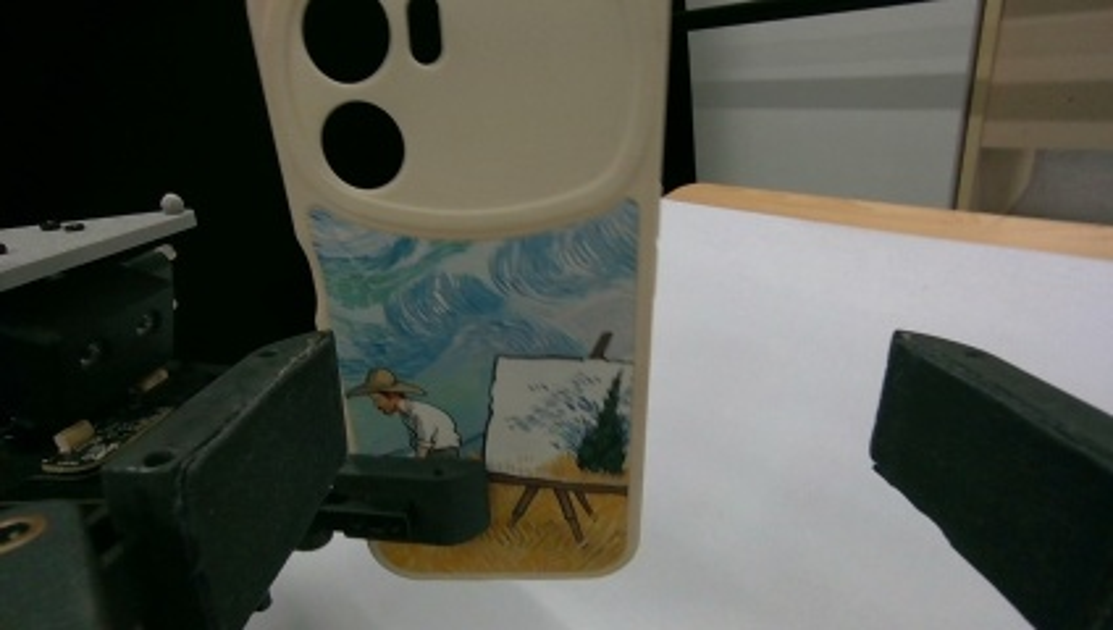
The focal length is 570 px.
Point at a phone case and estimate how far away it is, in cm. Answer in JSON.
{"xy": [465, 111], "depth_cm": 11.0}
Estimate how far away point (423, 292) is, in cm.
12.6
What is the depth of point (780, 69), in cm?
148.7
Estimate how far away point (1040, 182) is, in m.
1.725
